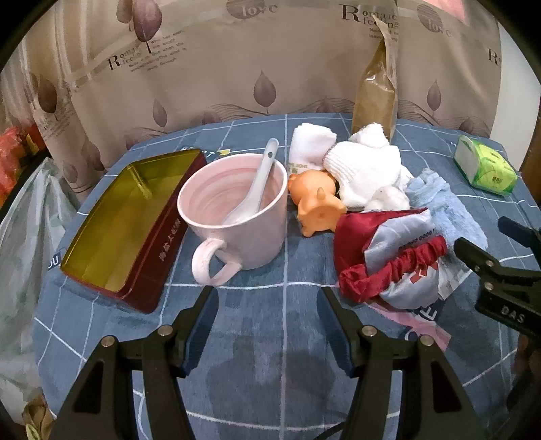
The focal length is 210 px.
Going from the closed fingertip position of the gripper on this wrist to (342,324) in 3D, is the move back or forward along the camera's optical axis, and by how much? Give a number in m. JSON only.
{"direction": "back", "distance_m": 0.052}

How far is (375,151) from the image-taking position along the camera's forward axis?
0.194 meters

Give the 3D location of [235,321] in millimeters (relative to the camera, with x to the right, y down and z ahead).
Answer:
(-28, 77, 170)

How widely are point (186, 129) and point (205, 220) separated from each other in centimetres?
39.3

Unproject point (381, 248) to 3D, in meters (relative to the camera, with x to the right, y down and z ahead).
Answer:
(0.088, 0.011, 0.141)

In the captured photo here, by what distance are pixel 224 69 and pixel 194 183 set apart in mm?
360

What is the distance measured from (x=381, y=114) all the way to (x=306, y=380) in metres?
0.363

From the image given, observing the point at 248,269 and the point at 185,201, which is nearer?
the point at 185,201

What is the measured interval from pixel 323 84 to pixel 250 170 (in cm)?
35.2

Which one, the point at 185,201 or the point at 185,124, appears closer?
the point at 185,201

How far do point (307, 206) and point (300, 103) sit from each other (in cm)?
36.1

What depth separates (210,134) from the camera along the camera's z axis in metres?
0.414

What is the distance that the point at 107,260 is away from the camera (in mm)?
240

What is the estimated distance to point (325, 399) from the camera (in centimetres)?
11.3

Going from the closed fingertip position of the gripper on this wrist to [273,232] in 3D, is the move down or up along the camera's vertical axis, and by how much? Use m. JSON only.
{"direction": "up", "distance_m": 0.035}

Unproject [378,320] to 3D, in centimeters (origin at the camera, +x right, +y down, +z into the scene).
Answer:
(9.7, 7.5, 15.0)

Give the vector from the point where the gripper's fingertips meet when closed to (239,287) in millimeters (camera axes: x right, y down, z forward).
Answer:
(-26, 16, 62)

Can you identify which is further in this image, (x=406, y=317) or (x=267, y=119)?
(x=267, y=119)

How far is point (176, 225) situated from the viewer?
0.746ft

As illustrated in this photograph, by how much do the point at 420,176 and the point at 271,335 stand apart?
0.731 feet

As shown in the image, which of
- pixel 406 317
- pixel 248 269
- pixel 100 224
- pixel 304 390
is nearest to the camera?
pixel 304 390

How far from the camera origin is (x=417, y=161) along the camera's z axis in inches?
10.87

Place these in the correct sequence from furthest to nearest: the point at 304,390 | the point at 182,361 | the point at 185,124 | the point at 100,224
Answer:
the point at 185,124 > the point at 100,224 > the point at 304,390 > the point at 182,361

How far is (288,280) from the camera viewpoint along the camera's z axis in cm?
18.8

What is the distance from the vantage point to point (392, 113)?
0.245m

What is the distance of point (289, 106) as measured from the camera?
1.397 feet

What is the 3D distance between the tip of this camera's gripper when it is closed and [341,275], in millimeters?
63
